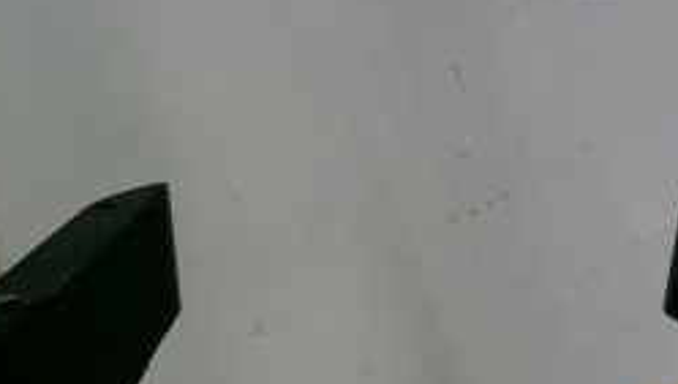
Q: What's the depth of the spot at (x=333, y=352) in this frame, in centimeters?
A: 28.3 cm
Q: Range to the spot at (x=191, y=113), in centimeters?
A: 29.1 cm
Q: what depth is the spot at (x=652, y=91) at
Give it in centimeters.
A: 29.4 cm
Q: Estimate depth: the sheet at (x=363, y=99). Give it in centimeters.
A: 29.2 cm
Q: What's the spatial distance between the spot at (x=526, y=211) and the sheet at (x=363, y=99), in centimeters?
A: 9.8 cm
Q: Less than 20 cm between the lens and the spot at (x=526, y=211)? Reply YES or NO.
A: NO
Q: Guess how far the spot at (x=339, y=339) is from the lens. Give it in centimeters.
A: 28.3 cm
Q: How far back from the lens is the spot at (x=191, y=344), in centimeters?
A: 28.2 cm
